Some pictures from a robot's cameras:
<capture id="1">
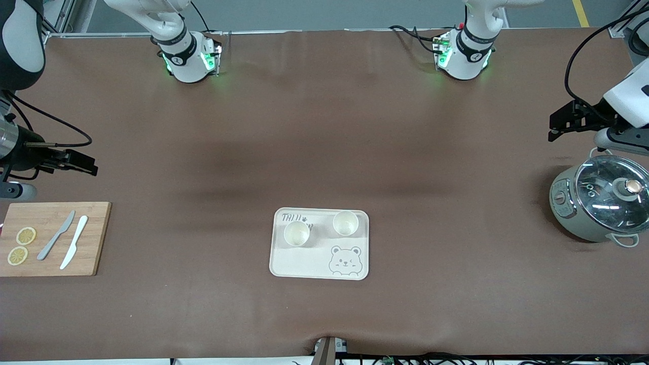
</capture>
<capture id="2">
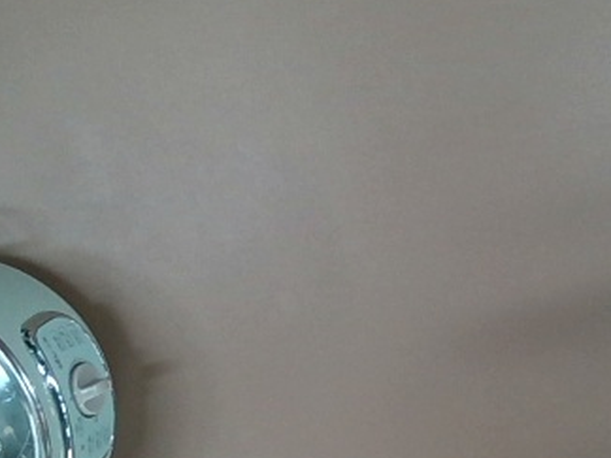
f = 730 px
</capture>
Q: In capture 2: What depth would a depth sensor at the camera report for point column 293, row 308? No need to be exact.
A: 24 inches
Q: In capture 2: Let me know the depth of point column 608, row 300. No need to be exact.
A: 23 inches
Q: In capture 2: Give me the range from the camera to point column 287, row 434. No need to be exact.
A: 24 inches
